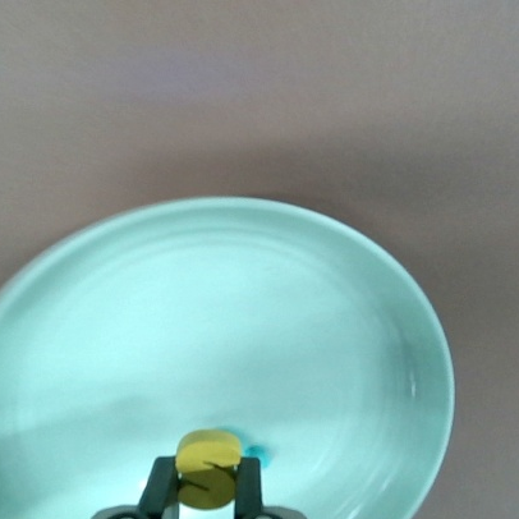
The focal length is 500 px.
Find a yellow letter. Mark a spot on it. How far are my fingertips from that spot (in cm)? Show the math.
Where the fingertips would meet: at (209, 488), depth ~ 16.4 cm
Yellow letter: at (209, 464), depth ~ 14.9 cm
Ahead = object depth - fingertip depth = 14.9 - 16.4 = -1.5 cm
Right of the fingertips ~ 0.1 cm
Down from the fingertips ~ -1.3 cm
Total distance = sqrt(ahead**2 + right**2 + down**2) = sqrt((-1.5)**2 + 0.1**2 + (-1.3)**2) = 2.0 cm
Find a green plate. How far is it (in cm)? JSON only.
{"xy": [214, 320], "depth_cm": 19.8}
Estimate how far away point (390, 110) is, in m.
0.184
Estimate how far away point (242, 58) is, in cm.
17.1
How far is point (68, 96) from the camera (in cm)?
16.8
